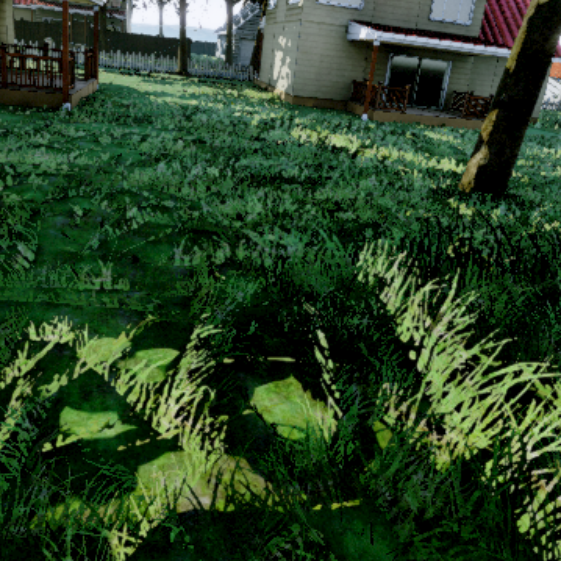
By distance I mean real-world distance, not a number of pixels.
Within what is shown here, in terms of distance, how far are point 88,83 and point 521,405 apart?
619 inches

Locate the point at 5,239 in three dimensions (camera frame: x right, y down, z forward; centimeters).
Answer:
(-269, -43, 492)

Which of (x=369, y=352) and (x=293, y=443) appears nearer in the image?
(x=293, y=443)

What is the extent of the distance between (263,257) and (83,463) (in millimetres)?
2767

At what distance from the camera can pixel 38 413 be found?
9.99 ft

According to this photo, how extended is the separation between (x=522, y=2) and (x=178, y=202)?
25091 millimetres

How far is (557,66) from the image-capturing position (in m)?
46.1

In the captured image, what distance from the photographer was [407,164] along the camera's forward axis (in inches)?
417

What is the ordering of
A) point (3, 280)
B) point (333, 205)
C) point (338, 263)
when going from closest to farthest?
point (3, 280) → point (338, 263) → point (333, 205)

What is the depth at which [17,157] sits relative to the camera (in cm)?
760

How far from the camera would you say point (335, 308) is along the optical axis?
4177mm

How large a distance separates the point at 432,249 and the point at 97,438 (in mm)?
4067

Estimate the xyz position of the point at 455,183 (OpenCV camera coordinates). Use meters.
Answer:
(3.27, -1.85, 9.13)

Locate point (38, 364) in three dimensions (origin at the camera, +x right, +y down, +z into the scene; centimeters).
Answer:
(-158, 52, 342)

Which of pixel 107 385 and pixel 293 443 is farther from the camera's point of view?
pixel 107 385

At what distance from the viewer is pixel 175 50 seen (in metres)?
42.6

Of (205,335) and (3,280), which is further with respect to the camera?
(3,280)

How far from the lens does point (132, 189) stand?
6.95 m

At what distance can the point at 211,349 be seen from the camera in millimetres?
3720

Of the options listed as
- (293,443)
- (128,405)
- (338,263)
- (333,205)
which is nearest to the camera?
(293,443)

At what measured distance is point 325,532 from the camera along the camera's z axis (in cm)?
259

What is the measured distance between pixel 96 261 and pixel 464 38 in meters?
19.8

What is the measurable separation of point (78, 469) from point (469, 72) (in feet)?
75.2
